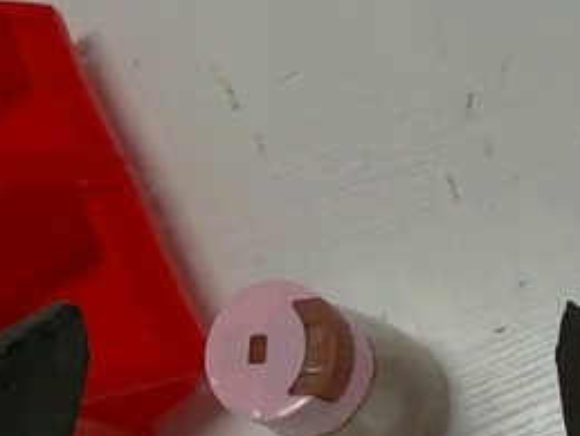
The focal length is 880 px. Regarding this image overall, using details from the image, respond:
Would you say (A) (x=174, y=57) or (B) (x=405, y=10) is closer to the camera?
(B) (x=405, y=10)

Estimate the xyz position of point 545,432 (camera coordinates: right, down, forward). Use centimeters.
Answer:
(10.1, 8.4, 33.9)

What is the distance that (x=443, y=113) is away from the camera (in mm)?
408

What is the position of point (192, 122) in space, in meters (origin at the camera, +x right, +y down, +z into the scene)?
(-0.050, -0.050, 0.466)

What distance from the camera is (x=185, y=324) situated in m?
0.386

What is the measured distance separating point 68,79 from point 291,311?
23.6 centimetres

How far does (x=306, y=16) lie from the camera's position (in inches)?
18.15

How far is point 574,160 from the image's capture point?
37.3cm

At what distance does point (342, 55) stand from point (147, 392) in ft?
0.628

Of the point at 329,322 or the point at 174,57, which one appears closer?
the point at 329,322

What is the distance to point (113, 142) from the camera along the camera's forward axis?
44.4 centimetres

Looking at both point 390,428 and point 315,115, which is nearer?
point 390,428

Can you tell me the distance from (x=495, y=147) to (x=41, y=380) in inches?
11.59

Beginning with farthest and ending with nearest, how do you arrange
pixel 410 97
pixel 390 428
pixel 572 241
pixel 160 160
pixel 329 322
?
1. pixel 160 160
2. pixel 410 97
3. pixel 572 241
4. pixel 390 428
5. pixel 329 322

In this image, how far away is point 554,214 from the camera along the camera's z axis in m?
0.368

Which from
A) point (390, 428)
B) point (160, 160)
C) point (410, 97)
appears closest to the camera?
point (390, 428)

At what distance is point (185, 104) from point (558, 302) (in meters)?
0.224

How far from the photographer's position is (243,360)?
284 millimetres

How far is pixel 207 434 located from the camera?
398 millimetres

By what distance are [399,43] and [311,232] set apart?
104 millimetres

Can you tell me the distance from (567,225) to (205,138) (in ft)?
0.627

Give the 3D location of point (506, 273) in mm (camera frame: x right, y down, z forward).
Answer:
(92, 23, 368)

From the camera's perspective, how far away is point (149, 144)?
0.473 metres
